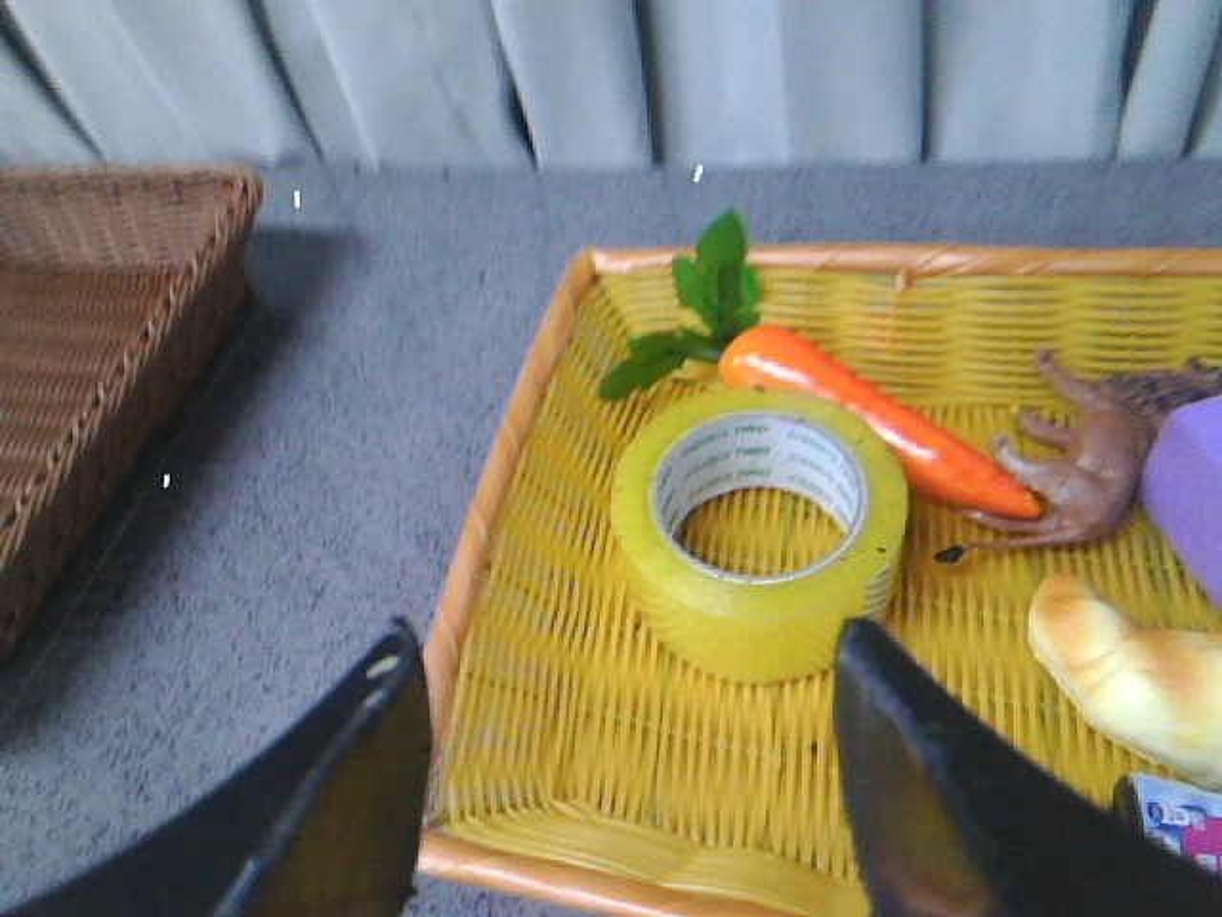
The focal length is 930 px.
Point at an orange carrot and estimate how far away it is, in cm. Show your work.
Position in the image: (948, 469)
Edges: (733, 342), (1040, 513)
Apparent span = √((1040 - 733)² + (513 - 342)²) = 351 px
Actual span ≈ 14.2 cm
Depth = focal length × actual span / apparent span = 930 × 14.2 / 351 = 37.6 cm
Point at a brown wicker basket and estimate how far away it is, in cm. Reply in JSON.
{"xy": [121, 258], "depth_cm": 57.9}
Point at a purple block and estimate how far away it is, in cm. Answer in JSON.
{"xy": [1180, 482], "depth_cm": 33.9}
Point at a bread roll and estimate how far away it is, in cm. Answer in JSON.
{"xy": [1142, 686], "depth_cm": 30.0}
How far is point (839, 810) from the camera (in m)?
0.32
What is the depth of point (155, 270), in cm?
57.4
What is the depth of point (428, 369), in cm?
50.3
